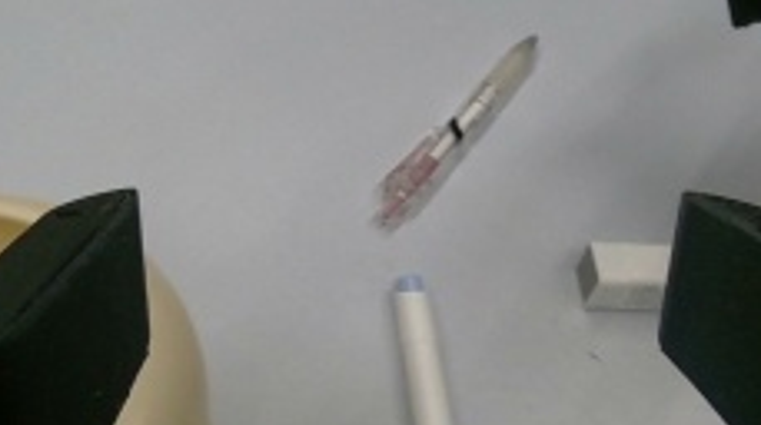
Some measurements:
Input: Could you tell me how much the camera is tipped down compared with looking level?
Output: about 50°
